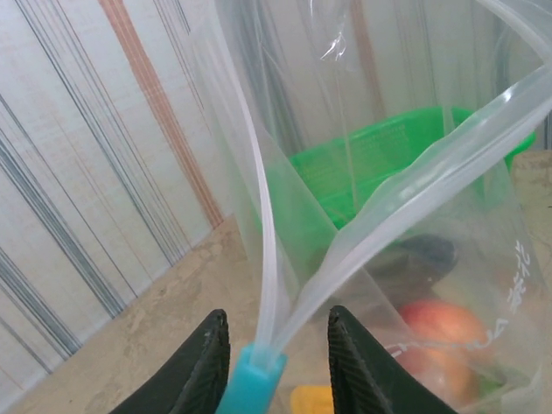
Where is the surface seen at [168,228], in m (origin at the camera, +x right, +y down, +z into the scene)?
(-0.208, 0.041, 0.656)

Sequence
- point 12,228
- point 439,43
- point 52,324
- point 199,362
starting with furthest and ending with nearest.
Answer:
point 439,43 → point 52,324 → point 12,228 → point 199,362

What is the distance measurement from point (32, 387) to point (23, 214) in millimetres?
251

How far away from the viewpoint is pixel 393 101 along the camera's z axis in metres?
0.711

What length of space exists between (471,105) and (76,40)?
0.697 metres

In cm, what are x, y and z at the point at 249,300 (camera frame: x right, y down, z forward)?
(-3.6, 12.9, 47.1)

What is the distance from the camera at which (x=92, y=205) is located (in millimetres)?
548

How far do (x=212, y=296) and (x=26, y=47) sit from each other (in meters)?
0.445

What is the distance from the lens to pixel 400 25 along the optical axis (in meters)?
0.634

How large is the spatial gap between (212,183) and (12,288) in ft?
1.283

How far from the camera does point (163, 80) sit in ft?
2.103

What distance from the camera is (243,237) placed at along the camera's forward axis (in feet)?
2.073

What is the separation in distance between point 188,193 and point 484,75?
599 millimetres

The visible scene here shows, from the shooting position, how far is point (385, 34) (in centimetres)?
65.6

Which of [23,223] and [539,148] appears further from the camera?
[539,148]

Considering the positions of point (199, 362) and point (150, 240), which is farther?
point (150, 240)

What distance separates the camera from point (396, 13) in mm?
624

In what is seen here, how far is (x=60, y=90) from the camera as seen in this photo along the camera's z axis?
0.509 m

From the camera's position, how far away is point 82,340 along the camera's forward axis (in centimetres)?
53.6

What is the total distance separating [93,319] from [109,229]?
0.147 meters

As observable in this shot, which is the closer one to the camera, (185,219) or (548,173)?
(548,173)

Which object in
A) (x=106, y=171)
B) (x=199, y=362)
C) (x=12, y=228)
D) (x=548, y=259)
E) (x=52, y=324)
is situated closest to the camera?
(x=199, y=362)

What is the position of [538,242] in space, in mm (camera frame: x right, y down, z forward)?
(298, 41, 387)
